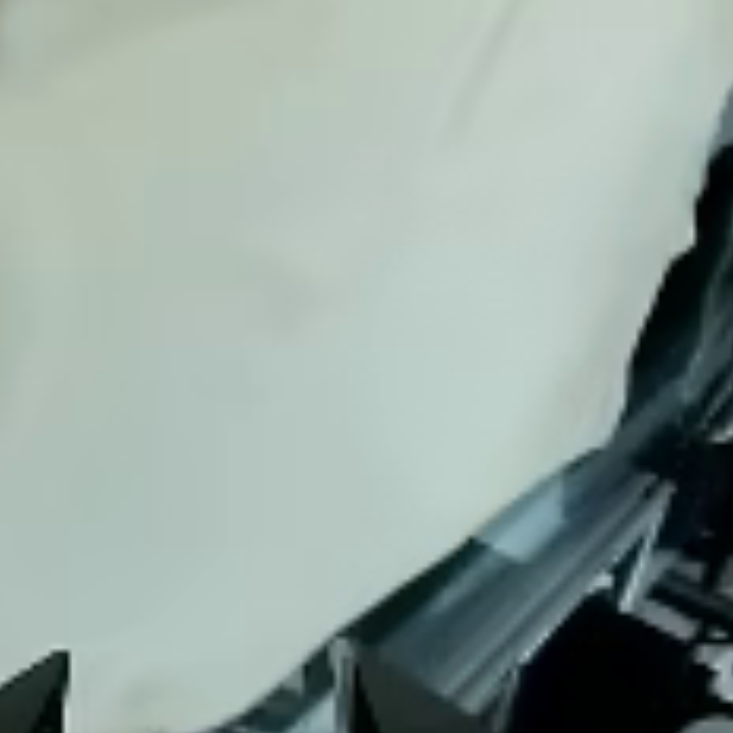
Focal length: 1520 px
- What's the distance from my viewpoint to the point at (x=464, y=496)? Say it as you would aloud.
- sixty-four centimetres
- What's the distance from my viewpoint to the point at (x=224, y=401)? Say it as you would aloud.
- forty-one centimetres
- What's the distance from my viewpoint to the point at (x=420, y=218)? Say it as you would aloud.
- forty-eight centimetres
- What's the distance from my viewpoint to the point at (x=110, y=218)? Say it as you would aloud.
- thirty-three centimetres
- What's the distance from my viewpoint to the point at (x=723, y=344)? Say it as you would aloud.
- one hundred three centimetres
